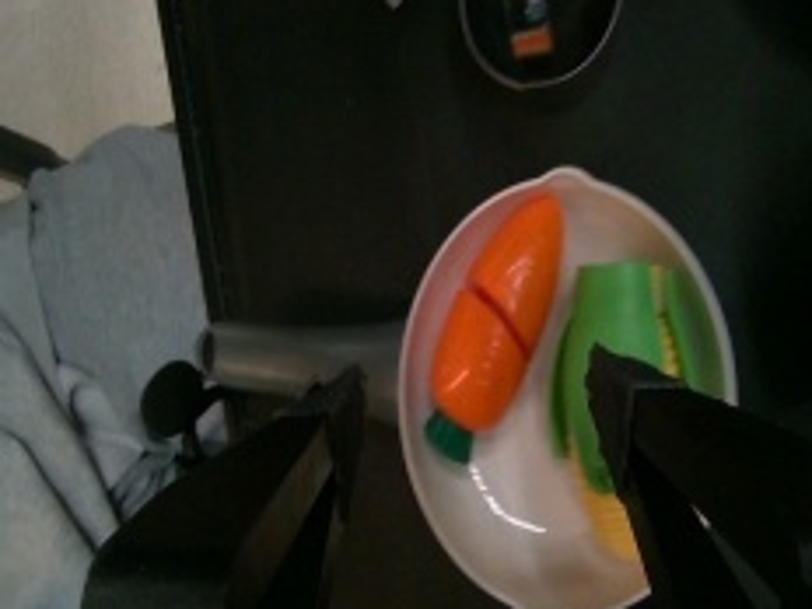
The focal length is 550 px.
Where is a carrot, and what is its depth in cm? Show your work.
Position in the image: (491, 330)
Endpoints: (453, 308), (534, 342)
Apparent span = sqrt((534 - 453)**2 + (342 - 308)**2) = 88 px
Real span ~ 3.3 cm
Distance = focal length * real span / apparent span = 550 * 3.3 / 88 = 20.6 cm
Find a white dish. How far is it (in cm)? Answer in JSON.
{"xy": [512, 519], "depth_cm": 22.7}
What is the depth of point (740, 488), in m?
0.082
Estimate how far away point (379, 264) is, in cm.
25.6
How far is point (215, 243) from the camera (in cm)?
28.3
